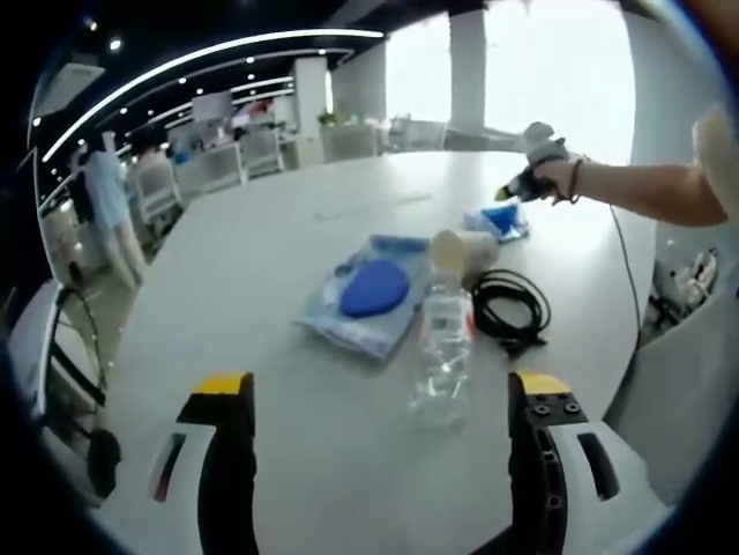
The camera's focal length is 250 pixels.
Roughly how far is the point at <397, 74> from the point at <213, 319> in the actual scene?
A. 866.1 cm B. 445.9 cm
B. 445.9 cm
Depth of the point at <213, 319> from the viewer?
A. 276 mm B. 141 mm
A. 276 mm
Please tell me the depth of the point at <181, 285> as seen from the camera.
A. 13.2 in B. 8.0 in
A. 13.2 in
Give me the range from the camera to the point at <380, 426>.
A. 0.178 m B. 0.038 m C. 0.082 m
A. 0.178 m
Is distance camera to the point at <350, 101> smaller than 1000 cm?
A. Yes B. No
A. Yes
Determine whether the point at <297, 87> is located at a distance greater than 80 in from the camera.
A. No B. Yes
B. Yes
